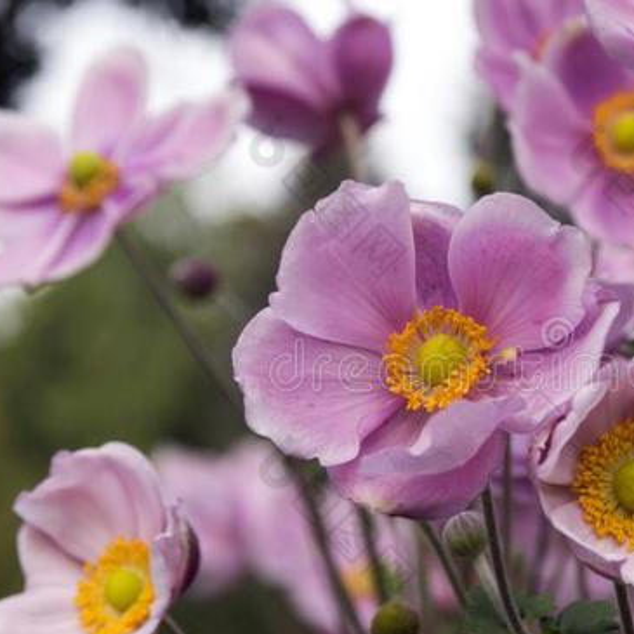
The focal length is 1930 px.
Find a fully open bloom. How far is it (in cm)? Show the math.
Location: (421, 343)
Endpoints: (247, 416), (591, 263)
Size in pixels = √((591 − 247)² + (416 − 263)²) = 376 px
Actual size ≈ 6.3 cm
Depth = focal length × actual size / size in pixels = 1930 × 6.3 / 376 = 32.3 cm
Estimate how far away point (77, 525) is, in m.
0.364
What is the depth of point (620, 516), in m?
0.319
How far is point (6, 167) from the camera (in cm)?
46.1
